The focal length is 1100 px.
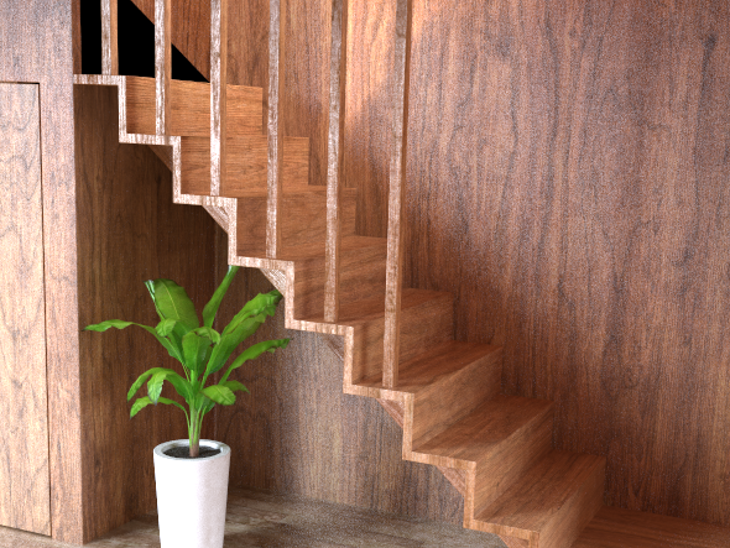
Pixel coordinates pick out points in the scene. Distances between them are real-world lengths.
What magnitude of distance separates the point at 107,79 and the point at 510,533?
1.88 meters

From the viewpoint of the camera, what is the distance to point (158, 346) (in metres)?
4.12

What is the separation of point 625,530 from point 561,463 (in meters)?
0.31

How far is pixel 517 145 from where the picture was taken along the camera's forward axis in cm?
384

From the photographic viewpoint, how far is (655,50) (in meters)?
3.60

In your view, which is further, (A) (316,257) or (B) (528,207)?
(B) (528,207)

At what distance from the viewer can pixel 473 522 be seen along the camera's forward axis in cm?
316

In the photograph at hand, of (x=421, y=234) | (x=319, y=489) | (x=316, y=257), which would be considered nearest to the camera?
(x=316, y=257)

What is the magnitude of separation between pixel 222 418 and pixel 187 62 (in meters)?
1.44

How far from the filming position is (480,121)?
12.7 feet

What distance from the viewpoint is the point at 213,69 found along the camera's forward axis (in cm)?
340

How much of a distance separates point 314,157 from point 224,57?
84 centimetres

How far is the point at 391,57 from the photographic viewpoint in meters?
4.01

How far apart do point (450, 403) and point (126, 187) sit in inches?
53.9

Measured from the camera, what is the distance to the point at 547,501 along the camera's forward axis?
3333 mm

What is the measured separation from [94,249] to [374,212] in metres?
1.02

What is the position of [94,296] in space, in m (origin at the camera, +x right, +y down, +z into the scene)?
(-0.91, 0.08, 3.76)

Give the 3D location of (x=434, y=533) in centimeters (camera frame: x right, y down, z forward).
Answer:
(26, 96, 399)

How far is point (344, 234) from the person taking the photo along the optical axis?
4067mm

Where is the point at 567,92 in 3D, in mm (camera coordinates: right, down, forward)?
(686, -615, 3743)

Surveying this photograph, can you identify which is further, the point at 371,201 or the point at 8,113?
the point at 371,201

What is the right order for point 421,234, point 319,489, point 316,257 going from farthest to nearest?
1. point 319,489
2. point 421,234
3. point 316,257
